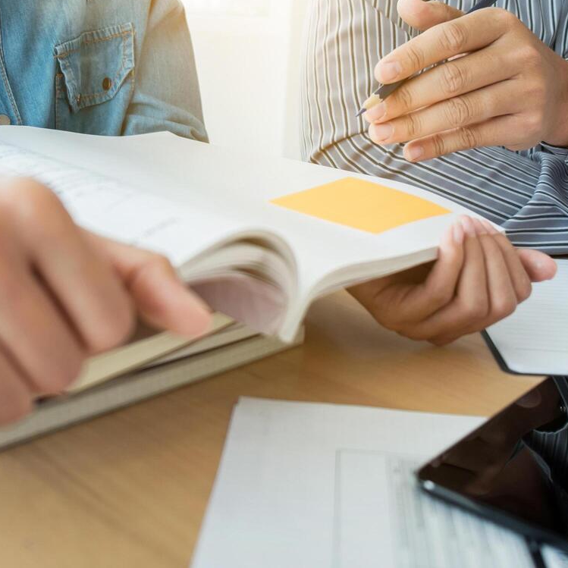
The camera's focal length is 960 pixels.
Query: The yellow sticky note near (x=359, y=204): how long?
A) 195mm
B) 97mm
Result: B
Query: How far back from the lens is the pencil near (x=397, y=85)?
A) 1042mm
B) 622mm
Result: B
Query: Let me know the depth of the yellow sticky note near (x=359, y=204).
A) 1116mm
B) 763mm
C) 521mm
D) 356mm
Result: C
